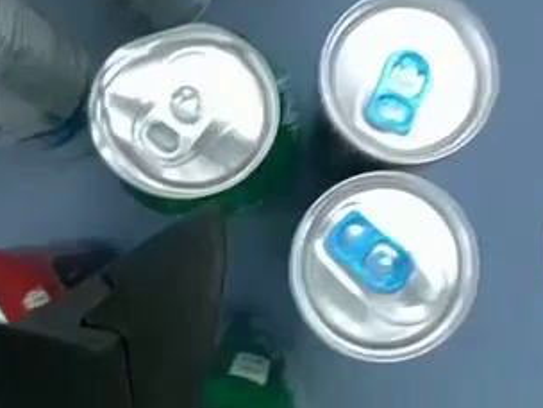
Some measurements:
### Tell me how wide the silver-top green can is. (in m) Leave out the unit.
0.053

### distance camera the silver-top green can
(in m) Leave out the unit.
0.162

